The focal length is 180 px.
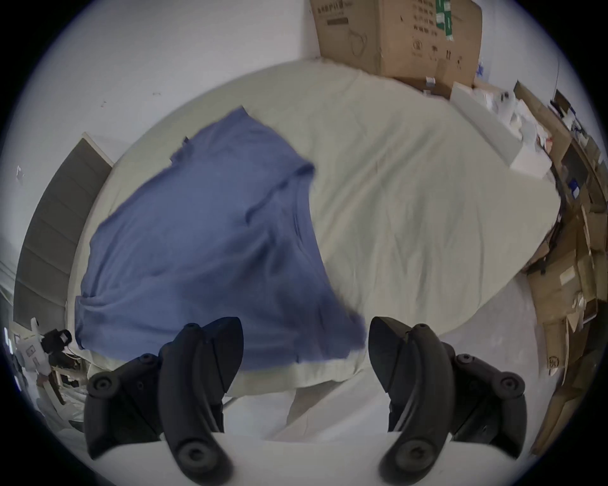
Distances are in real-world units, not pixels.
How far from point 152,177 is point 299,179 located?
390 mm

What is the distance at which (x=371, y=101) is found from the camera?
291 mm

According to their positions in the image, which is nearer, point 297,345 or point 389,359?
point 389,359

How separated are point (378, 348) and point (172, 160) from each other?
19.51 inches

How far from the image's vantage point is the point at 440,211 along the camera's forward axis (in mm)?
172

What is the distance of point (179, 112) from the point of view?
57.9 cm

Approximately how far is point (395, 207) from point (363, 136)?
0.138 metres

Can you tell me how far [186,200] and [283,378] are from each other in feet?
0.939

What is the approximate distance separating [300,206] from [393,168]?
0.438ft

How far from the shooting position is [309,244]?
0.603ft

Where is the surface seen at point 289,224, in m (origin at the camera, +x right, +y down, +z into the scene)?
(-0.016, -0.021, 0.198)

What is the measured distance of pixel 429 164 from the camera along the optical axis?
0.660ft

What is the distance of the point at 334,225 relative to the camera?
0.186m

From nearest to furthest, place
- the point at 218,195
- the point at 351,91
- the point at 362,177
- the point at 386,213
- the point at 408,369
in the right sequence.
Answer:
the point at 408,369 < the point at 386,213 < the point at 362,177 < the point at 218,195 < the point at 351,91

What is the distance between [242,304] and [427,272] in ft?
0.661

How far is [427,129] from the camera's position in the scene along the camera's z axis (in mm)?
235

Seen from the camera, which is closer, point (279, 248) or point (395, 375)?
point (395, 375)

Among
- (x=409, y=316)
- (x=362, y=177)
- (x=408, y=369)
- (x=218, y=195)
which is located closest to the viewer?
(x=408, y=369)

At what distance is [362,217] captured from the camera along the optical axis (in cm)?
18.5

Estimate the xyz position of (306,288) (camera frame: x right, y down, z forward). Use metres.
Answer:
(0.002, 0.043, 0.166)

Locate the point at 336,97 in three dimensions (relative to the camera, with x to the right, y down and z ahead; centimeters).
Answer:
(7.3, -32.2, 31.0)

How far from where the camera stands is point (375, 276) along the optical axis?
159 mm

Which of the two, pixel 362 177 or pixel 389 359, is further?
pixel 362 177
